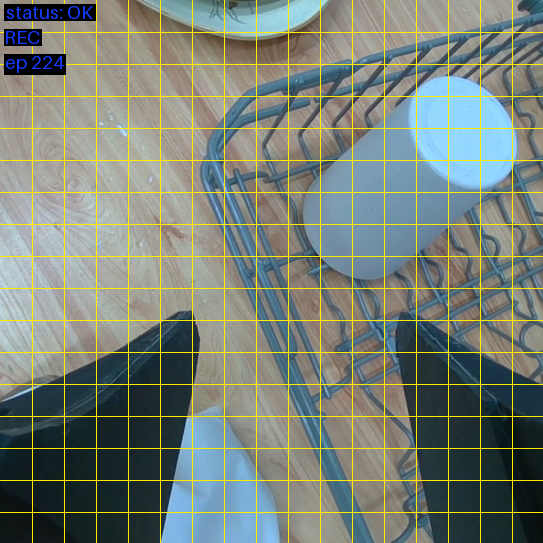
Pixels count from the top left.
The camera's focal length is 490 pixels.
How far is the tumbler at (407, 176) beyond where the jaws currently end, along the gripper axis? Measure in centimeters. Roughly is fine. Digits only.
10

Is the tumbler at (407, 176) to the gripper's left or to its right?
right

